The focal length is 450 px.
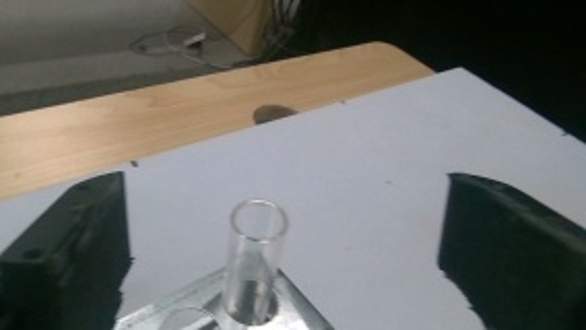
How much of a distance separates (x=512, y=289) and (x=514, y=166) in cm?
34.5

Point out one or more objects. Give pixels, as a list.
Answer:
- clear uncapped tube (256,260)

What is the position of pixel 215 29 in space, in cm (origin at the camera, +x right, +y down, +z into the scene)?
(-35.2, -60.5, 202.6)

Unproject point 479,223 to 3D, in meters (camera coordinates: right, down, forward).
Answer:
(0.036, 0.012, 0.092)

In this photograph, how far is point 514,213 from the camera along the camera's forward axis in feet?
0.28

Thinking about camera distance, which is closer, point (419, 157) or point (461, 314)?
point (461, 314)

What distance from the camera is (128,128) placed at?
0.33 m

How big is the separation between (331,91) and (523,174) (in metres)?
0.18

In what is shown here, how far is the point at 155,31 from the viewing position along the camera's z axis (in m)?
1.89

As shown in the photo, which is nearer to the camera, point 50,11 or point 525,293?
point 525,293

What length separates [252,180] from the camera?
0.30 m

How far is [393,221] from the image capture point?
304mm

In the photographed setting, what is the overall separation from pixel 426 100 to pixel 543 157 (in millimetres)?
112

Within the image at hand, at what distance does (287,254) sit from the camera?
0.26 m

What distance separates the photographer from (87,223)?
0.235 feet

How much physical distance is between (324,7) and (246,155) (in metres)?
1.18

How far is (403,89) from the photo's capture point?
1.486ft

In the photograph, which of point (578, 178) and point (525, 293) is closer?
point (525, 293)
